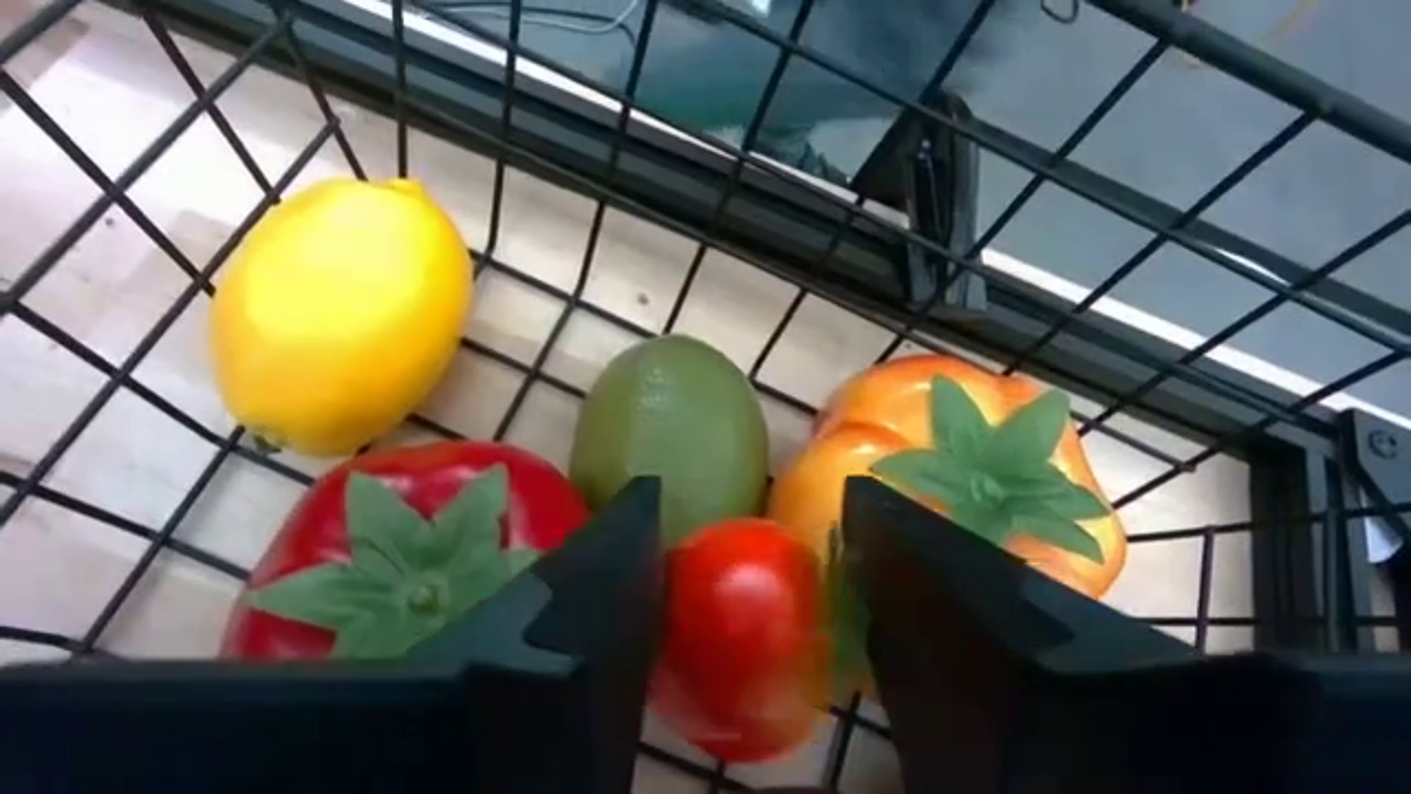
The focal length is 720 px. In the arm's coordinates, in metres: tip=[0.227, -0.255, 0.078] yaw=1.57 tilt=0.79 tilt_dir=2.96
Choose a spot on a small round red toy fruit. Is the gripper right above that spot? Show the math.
Small round red toy fruit: pixel (739, 629)
Going straight down, the gripper lands at: (771, 514)
Gap right in the image ≈ -0.006 m
Gap up in the image ≈ -0.017 m
Image right, in the arm's axes = (cos(yaw), sin(yaw)) = (cos(1.57), sin(1.57)) = (0.001, 1.000)
Image up, in the arm's axes = (-sin(yaw), cos(yaw)) = (-1.000, 0.001)
Move = gap right × image right + gap up × image up = -0.006 × (0.001, 1.000) + (-0.017) × (-1.000, 0.001) = (0.017, -0.006) m
New position = tip + move = (0.227, -0.255) + (0.017, -0.006) = (0.244, -0.261) m
Length of the move = √(0.017² + (-0.006)²) = 0.018 m
Lined up (within 0.02 m)? 0.018 < 0.02, so yes
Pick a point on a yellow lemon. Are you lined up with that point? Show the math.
Yellow lemon: pixel (334, 309)
Going straight down, the gripper lands at: (771, 514)
Gap right in the image ≈ -0.082 m
Gap up in the image ≈ 0.048 m
Image right, in the arm's axes = (cos(yaw), sin(yaw)) = (cos(1.57), sin(1.57)) = (0.001, 1.000)
Image up, in the arm's axes = (-sin(yaw), cos(yaw)) = (-1.000, 0.001)
Move = gap right × image right + gap up × image up = -0.082 × (0.001, 1.000) + 0.048 × (-1.000, 0.001) = (-0.048, -0.082) m
New position = tip + move = (0.227, -0.255) + (-0.048, -0.082) = (0.179, -0.337) m
Length of the move = √((-0.048)² + (-0.082)²) = 0.095 m
Lined up (within 0.02 m)? 0.095 ≥ 0.02, so no
